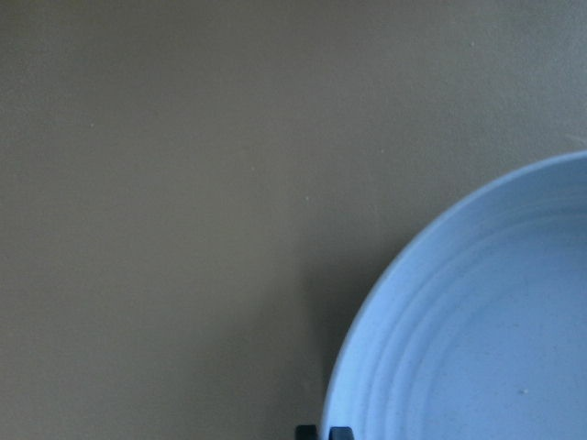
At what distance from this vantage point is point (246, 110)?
17.6 centimetres

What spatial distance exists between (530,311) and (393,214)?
0.067 metres

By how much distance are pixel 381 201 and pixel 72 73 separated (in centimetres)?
13.7

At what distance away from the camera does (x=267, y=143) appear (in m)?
0.176

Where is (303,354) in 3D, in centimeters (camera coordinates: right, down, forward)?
(0.4, 5.4, 17.4)

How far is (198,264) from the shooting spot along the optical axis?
17.3 cm

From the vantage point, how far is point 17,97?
17.2cm

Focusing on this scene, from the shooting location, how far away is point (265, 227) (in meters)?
0.175

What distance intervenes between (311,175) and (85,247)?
0.096 meters

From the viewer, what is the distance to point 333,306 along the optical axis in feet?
0.574

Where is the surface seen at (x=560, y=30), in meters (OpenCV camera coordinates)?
(0.116, -0.084, 0.185)

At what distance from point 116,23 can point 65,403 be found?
155 mm

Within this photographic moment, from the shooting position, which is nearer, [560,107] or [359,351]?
[359,351]

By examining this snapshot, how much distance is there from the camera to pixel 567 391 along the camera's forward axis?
0.171 meters

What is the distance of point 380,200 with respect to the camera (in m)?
0.178

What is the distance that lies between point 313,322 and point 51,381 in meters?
0.106

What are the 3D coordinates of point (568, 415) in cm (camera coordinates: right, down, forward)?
(11.0, 7.8, 17.0)

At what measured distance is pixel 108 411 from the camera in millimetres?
169

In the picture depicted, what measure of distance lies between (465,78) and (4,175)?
19.4 cm
